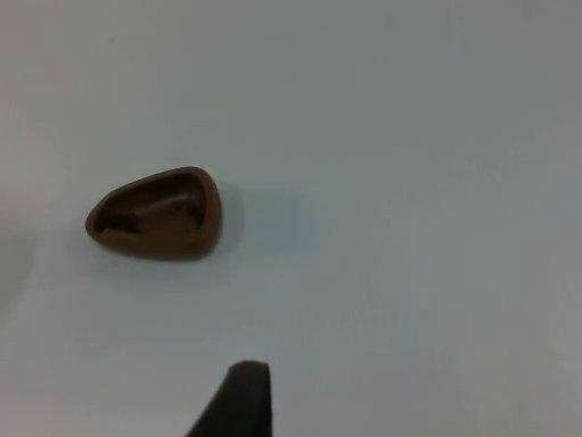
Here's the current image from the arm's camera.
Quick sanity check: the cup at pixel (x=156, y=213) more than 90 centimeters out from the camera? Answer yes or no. No
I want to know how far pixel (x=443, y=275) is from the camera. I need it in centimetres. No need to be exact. Somewhere near 47 centimeters.
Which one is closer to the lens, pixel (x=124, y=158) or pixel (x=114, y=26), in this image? Pixel (x=124, y=158) is closer to the camera.
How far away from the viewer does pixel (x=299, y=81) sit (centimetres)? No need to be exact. The camera is 61 centimeters from pixel (x=299, y=81).
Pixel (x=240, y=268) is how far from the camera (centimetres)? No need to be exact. Looks like 48 centimeters.
